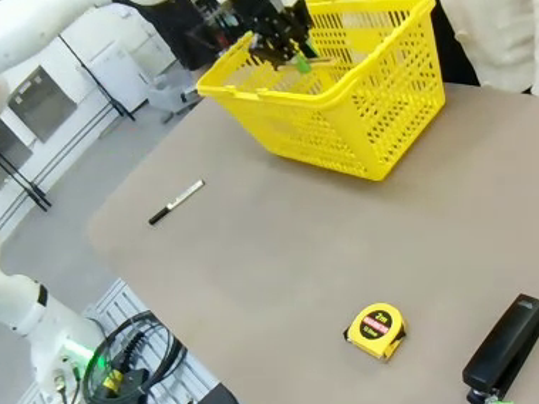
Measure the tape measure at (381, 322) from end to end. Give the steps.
Real size ≈ 5.9 cm
Edges: (363, 350), (393, 307)
Apparent size = sqrt((393 - 363)^2 + (350 - 307)^2) = 52 px
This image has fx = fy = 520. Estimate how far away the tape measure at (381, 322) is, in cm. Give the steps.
Depth = focal length * real size / apparent size = 520 * 5.9 / 52 = 59.0 cm
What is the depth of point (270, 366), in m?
0.634
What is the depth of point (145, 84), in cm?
406.0
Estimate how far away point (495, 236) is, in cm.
59.6
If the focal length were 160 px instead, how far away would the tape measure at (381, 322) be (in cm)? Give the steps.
Depth = focal length * real size / apparent size = 160 * 5.9 / 52 = 18.2 cm
